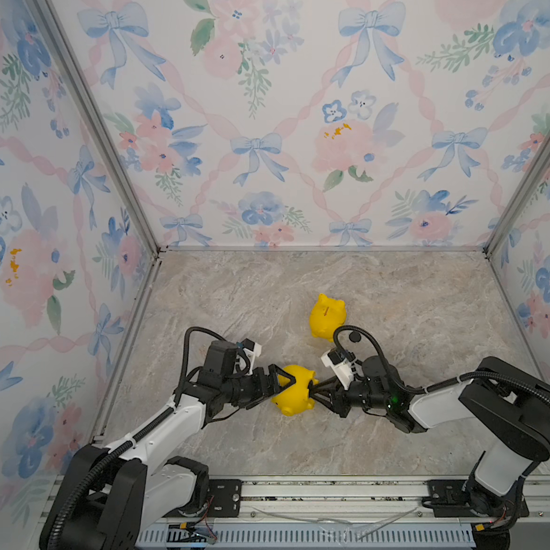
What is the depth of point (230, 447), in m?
0.829
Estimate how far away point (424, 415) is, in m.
0.656
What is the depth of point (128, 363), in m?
0.982
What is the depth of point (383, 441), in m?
0.839
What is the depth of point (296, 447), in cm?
82.9
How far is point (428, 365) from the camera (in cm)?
96.0
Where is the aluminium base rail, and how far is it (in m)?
(317, 506), 0.752 m
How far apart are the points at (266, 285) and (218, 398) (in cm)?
52.7
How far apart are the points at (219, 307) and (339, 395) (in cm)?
49.1
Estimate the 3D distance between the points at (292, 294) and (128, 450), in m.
0.703
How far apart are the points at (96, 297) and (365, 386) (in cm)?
72.3
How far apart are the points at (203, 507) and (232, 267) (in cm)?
68.8
